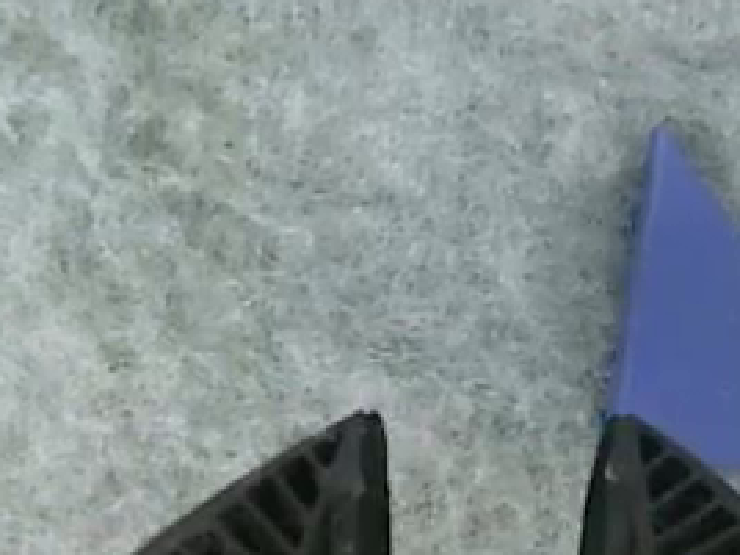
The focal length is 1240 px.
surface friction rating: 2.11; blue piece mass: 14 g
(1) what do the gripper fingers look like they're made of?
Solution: black plastic or rubber
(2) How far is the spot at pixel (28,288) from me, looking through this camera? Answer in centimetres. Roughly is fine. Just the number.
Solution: 19
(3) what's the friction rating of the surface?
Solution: 2.11
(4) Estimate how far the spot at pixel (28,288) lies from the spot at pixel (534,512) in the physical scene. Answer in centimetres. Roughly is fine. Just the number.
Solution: 8
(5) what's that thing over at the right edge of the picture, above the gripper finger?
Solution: a flat blue pointed piece
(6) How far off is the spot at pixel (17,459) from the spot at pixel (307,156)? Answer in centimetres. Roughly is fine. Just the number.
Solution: 6
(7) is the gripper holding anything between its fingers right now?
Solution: no, there's nothing between the fingers.
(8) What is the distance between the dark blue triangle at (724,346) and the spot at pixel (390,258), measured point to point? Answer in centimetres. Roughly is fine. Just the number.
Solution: 5
